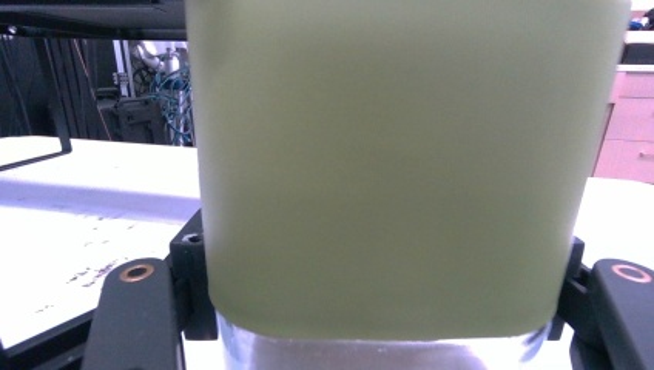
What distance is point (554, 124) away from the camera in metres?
0.05

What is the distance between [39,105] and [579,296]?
219.5 cm

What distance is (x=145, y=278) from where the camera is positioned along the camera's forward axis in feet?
0.24

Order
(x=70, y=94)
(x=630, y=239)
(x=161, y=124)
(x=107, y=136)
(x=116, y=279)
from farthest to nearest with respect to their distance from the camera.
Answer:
(x=161, y=124), (x=107, y=136), (x=70, y=94), (x=630, y=239), (x=116, y=279)

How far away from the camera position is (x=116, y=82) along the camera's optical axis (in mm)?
2149

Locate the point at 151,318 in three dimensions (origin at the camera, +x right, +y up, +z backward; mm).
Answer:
(-32, -24, -61)

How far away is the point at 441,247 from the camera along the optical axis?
0.06 metres

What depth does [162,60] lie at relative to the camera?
7.692 ft

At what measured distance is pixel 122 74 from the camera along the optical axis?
7.129ft

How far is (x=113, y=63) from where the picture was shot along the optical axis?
2107 millimetres

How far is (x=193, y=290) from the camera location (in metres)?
0.09

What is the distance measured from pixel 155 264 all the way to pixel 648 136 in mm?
2939

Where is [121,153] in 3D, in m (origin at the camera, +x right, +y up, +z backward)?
(-0.268, 0.040, -0.435)

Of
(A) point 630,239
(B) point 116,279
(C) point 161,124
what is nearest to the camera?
(B) point 116,279

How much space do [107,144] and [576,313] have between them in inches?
22.05

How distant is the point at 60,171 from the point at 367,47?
16.68 inches

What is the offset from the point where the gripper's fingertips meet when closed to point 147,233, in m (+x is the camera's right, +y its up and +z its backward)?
(-0.135, -0.028, -0.122)

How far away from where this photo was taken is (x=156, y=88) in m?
2.22

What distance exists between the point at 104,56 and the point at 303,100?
2520 mm

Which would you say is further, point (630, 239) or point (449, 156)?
point (630, 239)

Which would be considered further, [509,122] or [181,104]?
[181,104]

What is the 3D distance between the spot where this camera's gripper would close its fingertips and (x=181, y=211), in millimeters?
203

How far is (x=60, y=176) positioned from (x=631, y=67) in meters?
2.86

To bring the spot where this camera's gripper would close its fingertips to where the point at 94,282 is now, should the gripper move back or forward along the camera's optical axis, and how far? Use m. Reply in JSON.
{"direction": "forward", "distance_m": 0.069}

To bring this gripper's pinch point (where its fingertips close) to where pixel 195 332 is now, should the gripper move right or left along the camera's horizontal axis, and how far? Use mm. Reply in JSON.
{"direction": "left", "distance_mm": 43}

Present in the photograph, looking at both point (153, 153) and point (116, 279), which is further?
point (153, 153)

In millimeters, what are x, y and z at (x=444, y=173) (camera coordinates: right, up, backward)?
(19, 2, -53)
